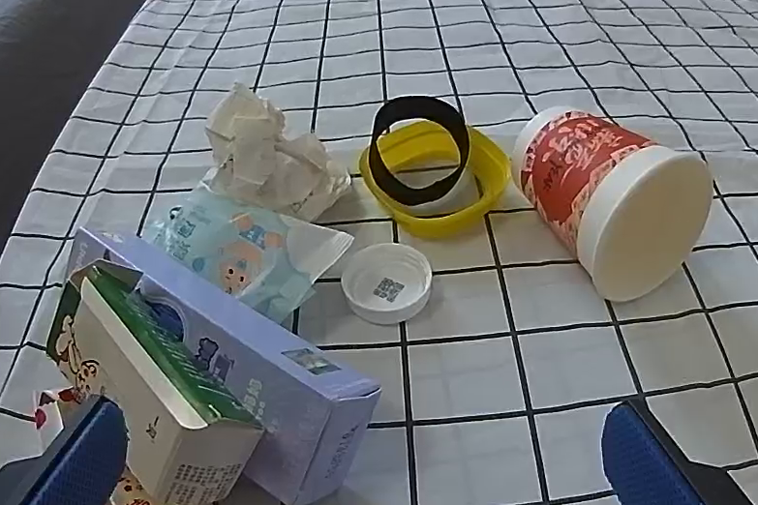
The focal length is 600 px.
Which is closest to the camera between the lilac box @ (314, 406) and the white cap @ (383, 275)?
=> The lilac box.
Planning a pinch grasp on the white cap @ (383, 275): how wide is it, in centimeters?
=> About 4.0 cm.
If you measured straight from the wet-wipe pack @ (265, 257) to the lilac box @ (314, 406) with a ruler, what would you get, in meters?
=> About 0.089 m.
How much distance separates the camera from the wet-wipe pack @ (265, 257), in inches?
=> About 9.8 in.
